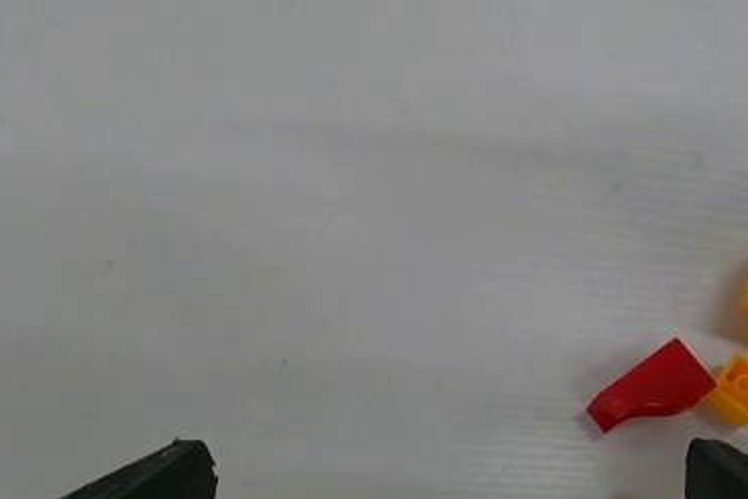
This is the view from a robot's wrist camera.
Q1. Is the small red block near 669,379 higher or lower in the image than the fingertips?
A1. higher

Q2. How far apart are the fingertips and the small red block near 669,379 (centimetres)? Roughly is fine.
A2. 11

